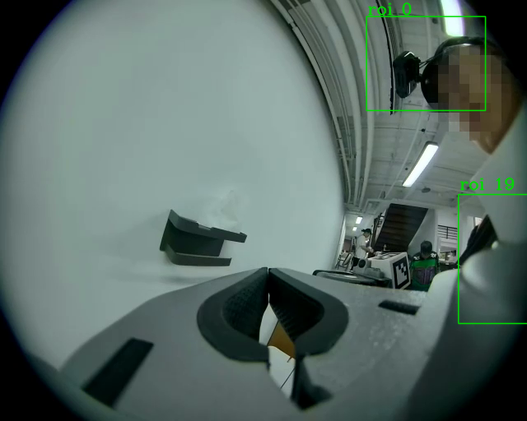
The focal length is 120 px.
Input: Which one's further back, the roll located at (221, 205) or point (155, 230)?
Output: the roll located at (221, 205)
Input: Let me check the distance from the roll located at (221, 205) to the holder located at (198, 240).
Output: 11.4 cm
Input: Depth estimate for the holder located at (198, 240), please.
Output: 29.8 cm
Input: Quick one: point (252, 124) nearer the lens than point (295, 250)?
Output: yes
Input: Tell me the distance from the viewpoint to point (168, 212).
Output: 23.8 cm
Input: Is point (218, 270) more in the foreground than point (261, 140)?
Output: yes
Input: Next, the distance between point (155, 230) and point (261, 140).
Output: 43.2 cm
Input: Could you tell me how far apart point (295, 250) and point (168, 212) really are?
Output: 75.4 cm
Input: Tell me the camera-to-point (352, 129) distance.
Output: 124.2 cm
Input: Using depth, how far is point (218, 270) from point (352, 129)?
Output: 199.0 cm
